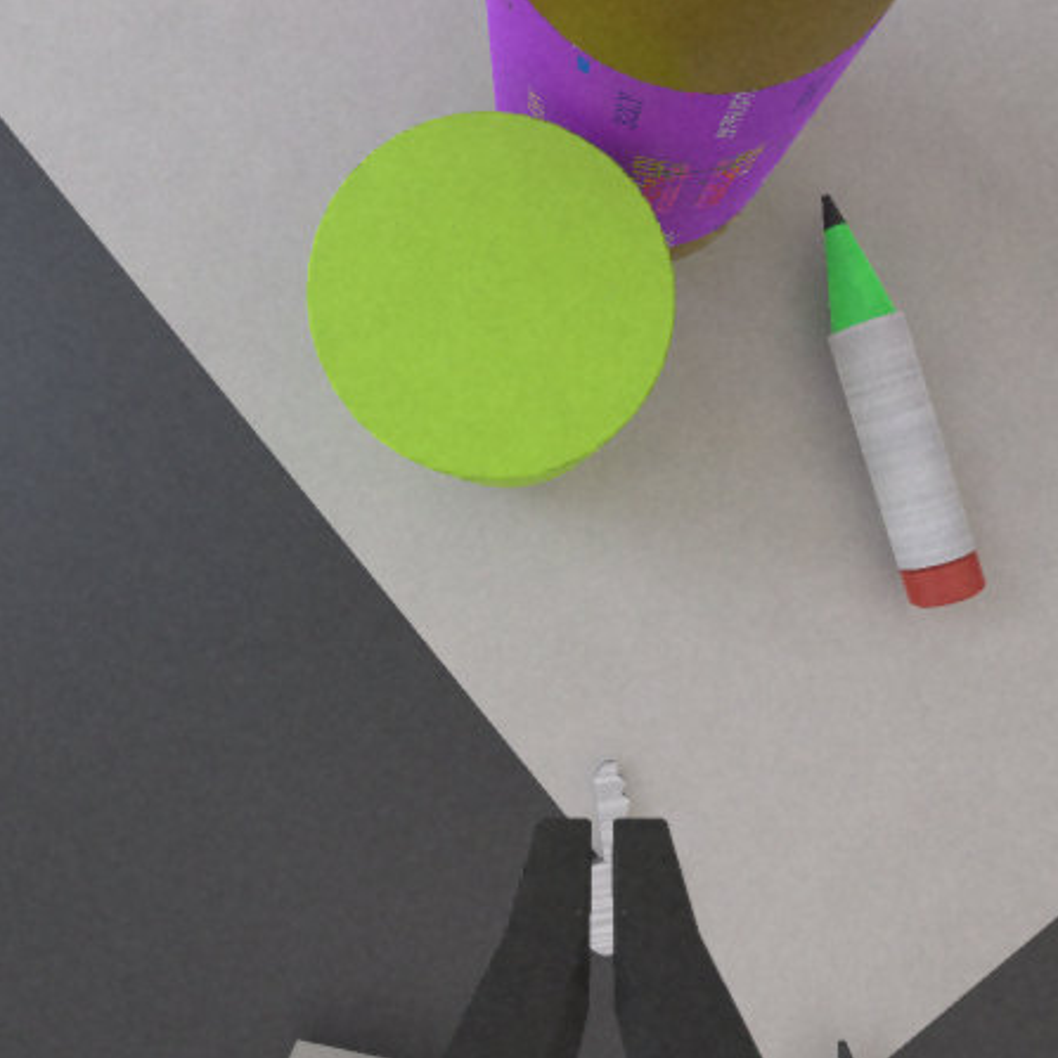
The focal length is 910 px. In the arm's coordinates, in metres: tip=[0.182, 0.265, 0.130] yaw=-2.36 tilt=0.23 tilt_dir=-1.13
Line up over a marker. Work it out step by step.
Marker: pixel (898, 427)
Going straight down, the gripper lands at: (572, 705)
Gap right in the picture ≈ 0.069 m
Gap up in the picture ≈ 0.061 m
Picture right, in the arm's axes = (cos(yaw), sin(yaw)) = (cos(-2.36), sin(-2.36)) = (-0.710, -0.704)
Picture up, in the arm's axes = (-sin(yaw), cos(yaw)) = (0.704, -0.710)
Move = gap right * picture right + gap up * picture up = 0.069 * (-0.710, -0.704) + 0.061 * (0.704, -0.710) = (-0.006, -0.092) m
Target = tip + move = (0.182, 0.265) + (-0.006, -0.092) = (0.176, 0.173) m
Length of the move = sqrt((-0.006)^2 + (-0.092)^2) = 0.092 m
Lined up already (within 0.02 m)? 0.092 >= 0.02, so no
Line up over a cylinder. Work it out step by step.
Cylinder: pixel (491, 297)
Going straight down, the gripper lands at: (572, 705)
Gap right in the picture ≈ -0.014 m
Gap up in the picture ≈ 0.076 m
Picture right, in the arm's axes = (cos(yaw), sin(yaw)) = (cos(-2.36), sin(-2.36)) = (-0.710, -0.704)
Picture up, in the arm's axes = (-sin(yaw), cos(yaw)) = (0.704, -0.710)
Move = gap right * picture right + gap up * picture up = -0.014 * (-0.710, -0.704) + 0.076 * (0.704, -0.710) = (0.063, -0.044) m
Target = tip + move = (0.182, 0.265) + (0.063, -0.044) = (0.245, 0.221) m
Length of the move = sqrt(0.063^2 + (-0.044)^2) = 0.077 m
Lined up already (within 0.02 m)? 0.077 >= 0.02, so no
